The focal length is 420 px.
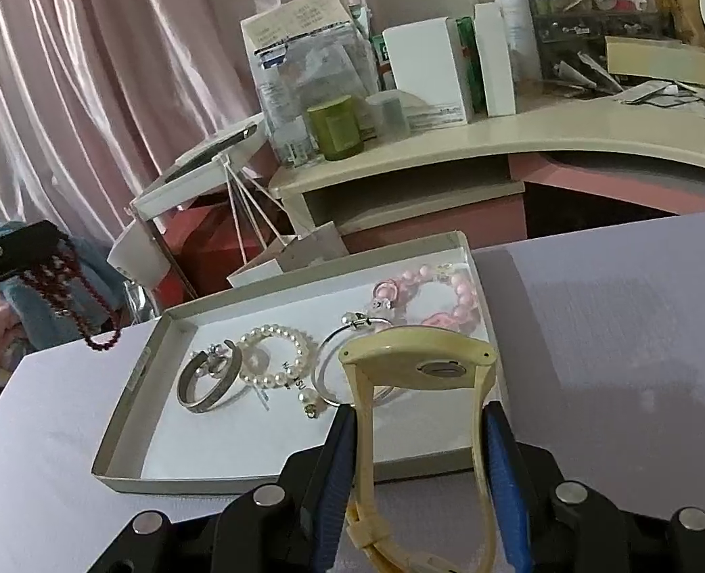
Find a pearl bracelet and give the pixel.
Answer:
(277, 355)

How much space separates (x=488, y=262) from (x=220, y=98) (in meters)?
0.826

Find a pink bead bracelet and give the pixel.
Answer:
[429, 294]

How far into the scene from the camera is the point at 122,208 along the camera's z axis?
104.7cm

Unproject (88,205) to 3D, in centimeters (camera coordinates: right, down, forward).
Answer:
(-80.1, -24.8, 105.5)

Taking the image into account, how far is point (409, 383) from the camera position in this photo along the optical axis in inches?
5.32

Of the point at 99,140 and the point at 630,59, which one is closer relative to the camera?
the point at 630,59

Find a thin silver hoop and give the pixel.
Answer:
(331,372)

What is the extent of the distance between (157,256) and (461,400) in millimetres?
623

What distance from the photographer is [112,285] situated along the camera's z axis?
1118 mm

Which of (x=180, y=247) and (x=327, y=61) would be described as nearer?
(x=327, y=61)

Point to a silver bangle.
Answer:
(209,382)

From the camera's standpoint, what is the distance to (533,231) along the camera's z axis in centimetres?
76.8

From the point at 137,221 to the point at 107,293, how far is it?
0.583 m

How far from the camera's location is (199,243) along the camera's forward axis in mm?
743

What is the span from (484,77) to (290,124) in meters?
0.327

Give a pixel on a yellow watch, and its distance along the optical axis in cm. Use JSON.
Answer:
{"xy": [422, 365], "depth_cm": 12.3}

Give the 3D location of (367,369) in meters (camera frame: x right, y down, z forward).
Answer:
(0.004, 0.026, 0.128)

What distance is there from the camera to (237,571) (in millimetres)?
55

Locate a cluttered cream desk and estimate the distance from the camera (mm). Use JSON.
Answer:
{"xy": [557, 142], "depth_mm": 509}

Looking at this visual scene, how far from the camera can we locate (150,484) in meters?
0.233

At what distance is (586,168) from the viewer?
52.1 centimetres

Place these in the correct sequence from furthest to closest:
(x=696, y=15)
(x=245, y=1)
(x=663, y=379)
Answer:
(x=245, y=1) → (x=696, y=15) → (x=663, y=379)
